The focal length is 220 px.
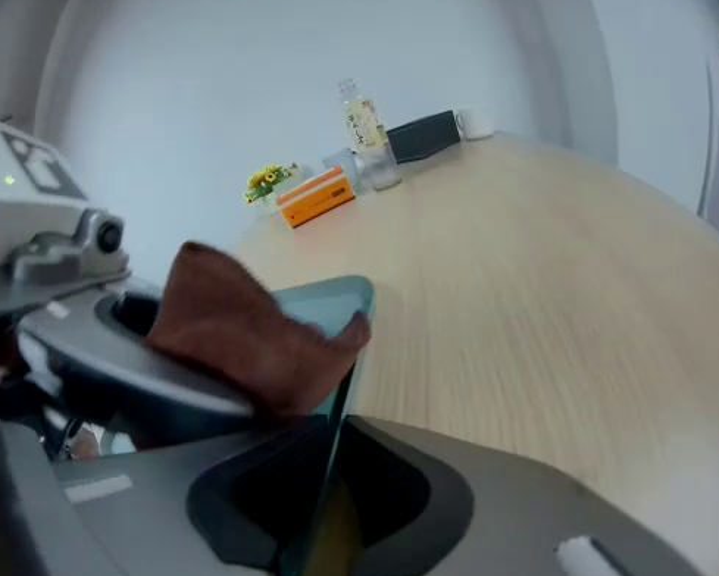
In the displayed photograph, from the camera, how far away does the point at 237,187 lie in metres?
0.890

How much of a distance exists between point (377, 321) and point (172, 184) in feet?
4.379

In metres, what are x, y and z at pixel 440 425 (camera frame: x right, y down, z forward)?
(0.040, 0.064, 0.091)

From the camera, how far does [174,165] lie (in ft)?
2.676

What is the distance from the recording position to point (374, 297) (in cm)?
17.9

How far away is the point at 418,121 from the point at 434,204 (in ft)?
1.532

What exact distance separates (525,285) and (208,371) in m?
0.187

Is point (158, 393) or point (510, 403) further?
point (510, 403)

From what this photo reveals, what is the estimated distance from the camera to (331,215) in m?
0.432

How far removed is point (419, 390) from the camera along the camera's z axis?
0.110 m

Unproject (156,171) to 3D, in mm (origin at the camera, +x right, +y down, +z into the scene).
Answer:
(-1033, -641, 826)

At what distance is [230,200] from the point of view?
0.933 meters

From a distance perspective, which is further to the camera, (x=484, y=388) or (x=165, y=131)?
(x=165, y=131)

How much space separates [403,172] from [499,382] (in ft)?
1.667

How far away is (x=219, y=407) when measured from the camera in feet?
0.219

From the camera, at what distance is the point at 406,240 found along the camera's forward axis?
0.239 meters

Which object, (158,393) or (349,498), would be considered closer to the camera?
(158,393)

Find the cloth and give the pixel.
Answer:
[244, 328]
